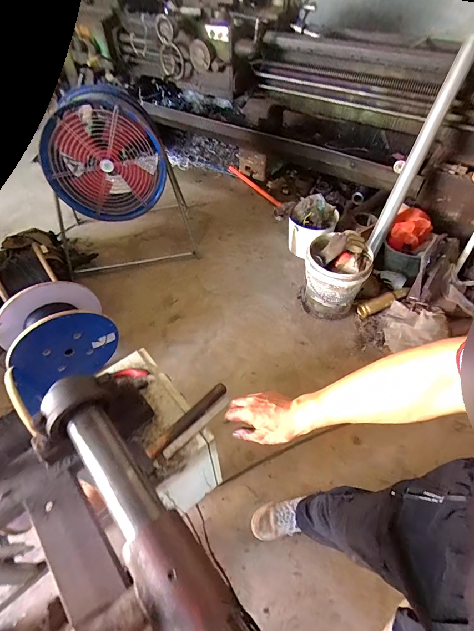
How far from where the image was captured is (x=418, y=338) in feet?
4.646

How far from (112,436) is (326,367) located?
1.125 meters

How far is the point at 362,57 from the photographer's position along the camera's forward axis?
5.064 ft

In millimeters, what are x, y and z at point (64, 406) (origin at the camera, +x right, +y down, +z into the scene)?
(-296, 157, 547)

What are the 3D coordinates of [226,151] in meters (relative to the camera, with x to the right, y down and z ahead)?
(-0.084, -1.350, 2.614)

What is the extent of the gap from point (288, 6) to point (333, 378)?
193.8cm

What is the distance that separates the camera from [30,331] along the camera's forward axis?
117.8cm

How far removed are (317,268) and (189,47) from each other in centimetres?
150.7

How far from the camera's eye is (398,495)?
559 millimetres

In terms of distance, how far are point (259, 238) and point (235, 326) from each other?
2.170 feet

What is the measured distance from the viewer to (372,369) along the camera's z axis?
0.444 meters

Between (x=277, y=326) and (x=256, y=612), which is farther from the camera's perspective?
(x=277, y=326)

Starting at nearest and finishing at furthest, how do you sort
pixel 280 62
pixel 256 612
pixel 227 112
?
1. pixel 256 612
2. pixel 280 62
3. pixel 227 112

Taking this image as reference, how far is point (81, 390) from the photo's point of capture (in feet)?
1.840

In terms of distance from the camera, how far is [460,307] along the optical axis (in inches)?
58.47

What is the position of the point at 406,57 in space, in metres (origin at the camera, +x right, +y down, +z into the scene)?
(0.744, -1.134, 1.399)

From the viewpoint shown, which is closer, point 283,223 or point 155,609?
point 155,609

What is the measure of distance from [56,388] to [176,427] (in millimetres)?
245

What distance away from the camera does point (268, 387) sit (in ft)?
4.761

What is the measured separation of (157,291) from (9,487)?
4.375 ft

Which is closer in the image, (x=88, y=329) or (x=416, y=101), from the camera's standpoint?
(x=88, y=329)

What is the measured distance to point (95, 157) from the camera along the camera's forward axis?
1520mm

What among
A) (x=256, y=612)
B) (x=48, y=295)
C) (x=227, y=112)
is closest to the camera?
(x=256, y=612)
